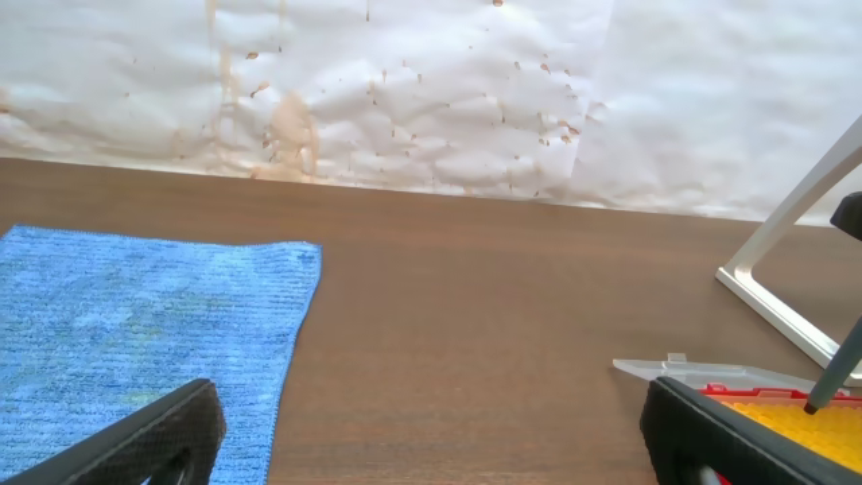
<question>Estimate the distance between the fingertips and the blue cloth at pixel (136, 315). Report lengths in centimeters. Round it.</question>
<answer>Something like 33 cm.</answer>
